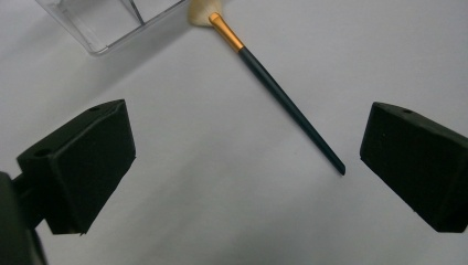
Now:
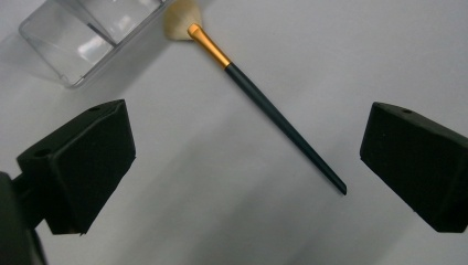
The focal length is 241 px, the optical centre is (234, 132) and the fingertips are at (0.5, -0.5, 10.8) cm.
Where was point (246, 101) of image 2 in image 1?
[255, 81]
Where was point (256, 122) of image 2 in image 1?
[263, 101]
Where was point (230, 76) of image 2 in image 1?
[241, 59]
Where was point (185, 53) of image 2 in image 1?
[204, 37]
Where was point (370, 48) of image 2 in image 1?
[367, 48]
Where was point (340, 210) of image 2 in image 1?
[339, 190]
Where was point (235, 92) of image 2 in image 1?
[245, 73]
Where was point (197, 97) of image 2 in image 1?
[210, 74]
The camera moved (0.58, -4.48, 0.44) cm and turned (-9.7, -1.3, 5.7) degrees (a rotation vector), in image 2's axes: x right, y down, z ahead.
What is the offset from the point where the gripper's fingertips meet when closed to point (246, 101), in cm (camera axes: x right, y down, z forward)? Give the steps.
Same point in image 1: (255, 81)
Lens distortion: small
With the camera's turn undone = (255, 81) rotated by (9.7, 1.3, -5.7) degrees = (254, 34)
Disparity in y = 34 - 101 = -67 px
Pixels from centre = 34 - 132 = -98 px
Depth = (focal length * move down - pixels from centre * move ahead) / disparity = (241 * (-4.48) - (-98) * 0.44) / (-67) = (-1079.68 - (-43.12)) / (-67) = -1036.56 / (-67) = 15.5 cm
Right of the camera = (x - centre x) * depth / focal length = (246 - 234) * 15.5 / 241 = 0.8 cm
Down from the camera = (y - centre y) * depth / focal length = (101 - 132) * 15.5 / 241 = -2.0 cm
Offset = (right, down, depth) - fingertips = (0.8, -2.0, 15.5) - (0.5, -0.5, 10.8) = (0.3, -1.5, 4.7) cm
Would the fingertips close on that exact spot? no
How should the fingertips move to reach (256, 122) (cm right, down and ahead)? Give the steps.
Same point in image 1: (263, 101)
Lens distortion: small
With the camera's turn undone = (263, 101) rotated by (9.7, 1.3, -5.7) degrees = (264, 55)
Disparity in y = 55 - 122 = -67 px
Pixels from centre = 55 - 132 = -77 px
Depth = (focal length * move down - pixels from centre * move ahead) / disparity = (241 * (-4.48) - (-77) * 0.44) / (-67) = (-1079.68 - (-33.88)) / (-67) = -1045.8 / (-67) = 15.6 cm
Right of the camera = (x - centre x) * depth / focal length = (256 - 234) * 15.6 / 241 = 1.4 cm
Down from the camera = (y - centre y) * depth / focal length = (122 - 132) * 15.6 / 241 = -0.6 cm
Offset = (right, down, depth) - fingertips = (1.4, -0.6, 15.6) - (0.5, -0.5, 10.8) = (0.9, -0.1, 4.8) cm
Would the fingertips close on that exact spot? no
